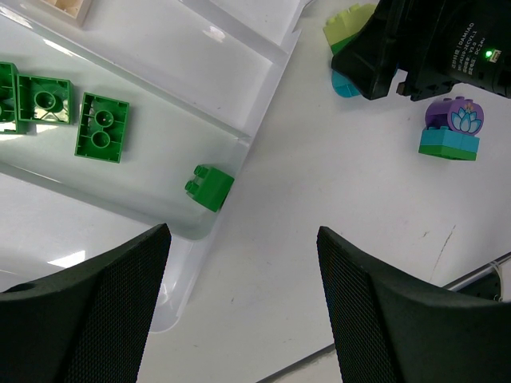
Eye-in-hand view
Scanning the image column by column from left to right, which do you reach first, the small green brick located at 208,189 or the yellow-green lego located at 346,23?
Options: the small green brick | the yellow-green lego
the small green brick

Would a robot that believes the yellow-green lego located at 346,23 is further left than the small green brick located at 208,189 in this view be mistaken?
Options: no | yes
yes

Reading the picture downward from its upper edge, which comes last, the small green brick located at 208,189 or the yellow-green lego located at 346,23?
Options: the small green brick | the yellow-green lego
the small green brick

